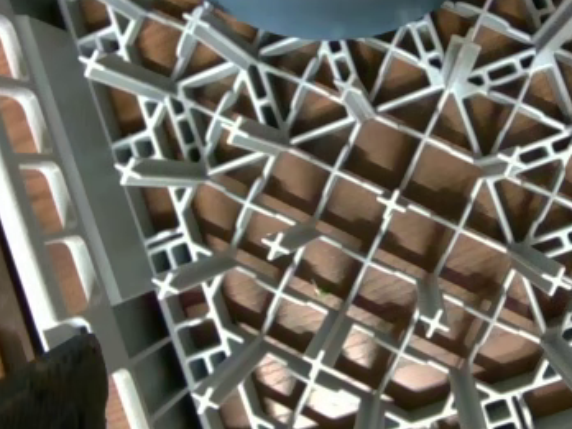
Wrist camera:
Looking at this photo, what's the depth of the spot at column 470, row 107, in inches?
11.5 inches or so.

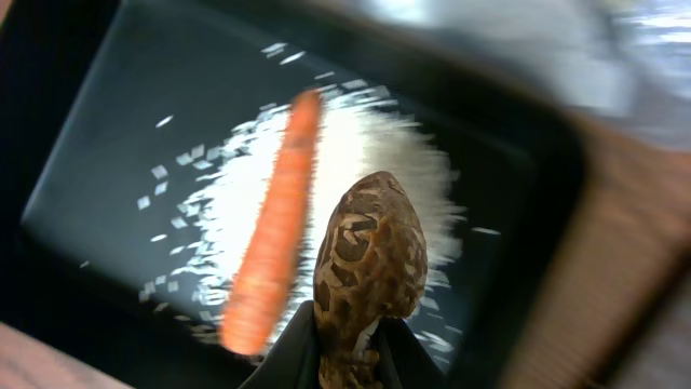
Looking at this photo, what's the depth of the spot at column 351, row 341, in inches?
3.0 inches or so.

